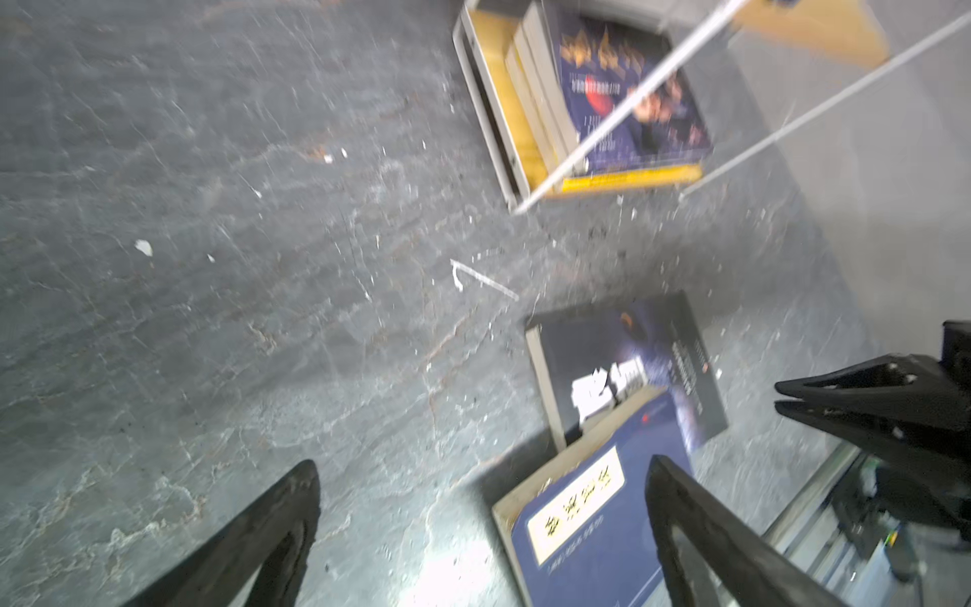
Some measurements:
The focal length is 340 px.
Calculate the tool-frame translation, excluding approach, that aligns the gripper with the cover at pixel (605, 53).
You'd move 11.4 centimetres right and 13.0 centimetres up.

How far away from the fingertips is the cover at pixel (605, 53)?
36.2 centimetres.

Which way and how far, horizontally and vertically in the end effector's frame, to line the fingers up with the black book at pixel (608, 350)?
Go 11.4 centimetres right and 9.8 centimetres down.

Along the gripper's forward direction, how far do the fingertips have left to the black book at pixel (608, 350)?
19.2 centimetres.

